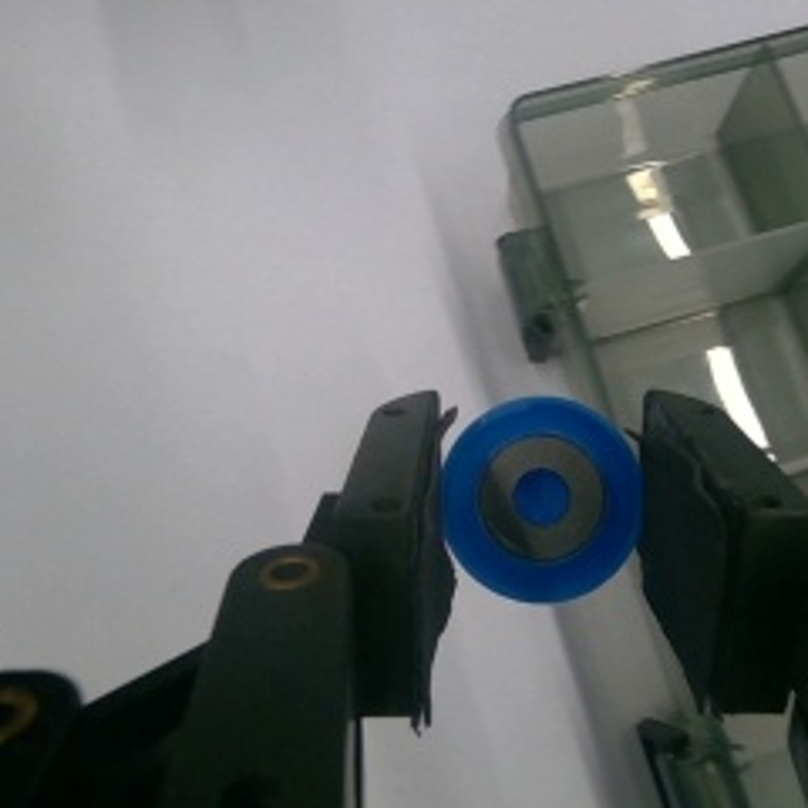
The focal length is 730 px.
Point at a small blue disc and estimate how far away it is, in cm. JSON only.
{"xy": [540, 466], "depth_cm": 9.0}
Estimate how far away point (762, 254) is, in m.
0.17
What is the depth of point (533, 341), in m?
0.18
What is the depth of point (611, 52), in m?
0.22
